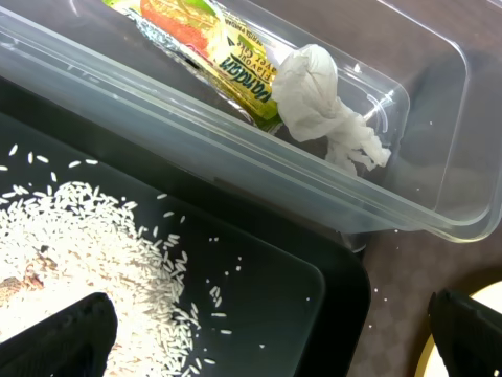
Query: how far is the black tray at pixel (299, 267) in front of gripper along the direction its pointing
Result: 104 mm
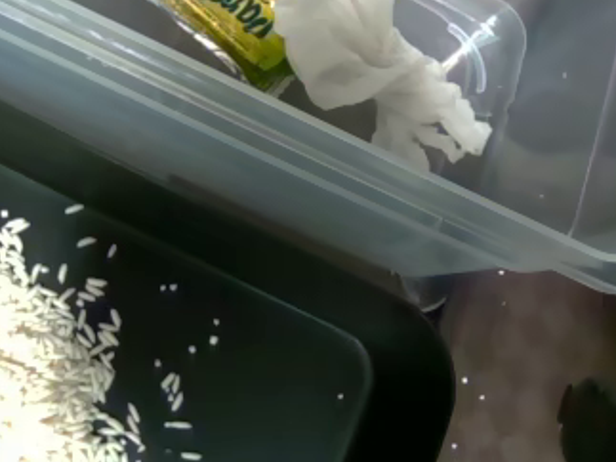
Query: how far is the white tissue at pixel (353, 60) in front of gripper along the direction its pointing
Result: 121 mm
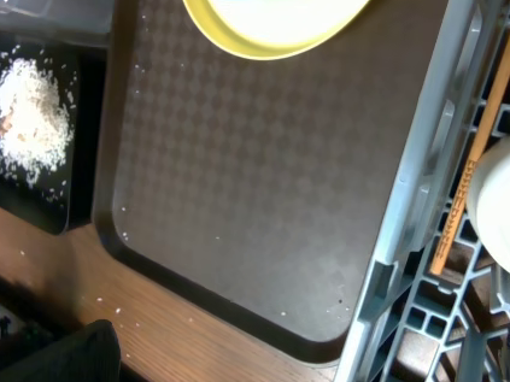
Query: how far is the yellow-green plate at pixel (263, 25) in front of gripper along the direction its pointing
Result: 249 mm
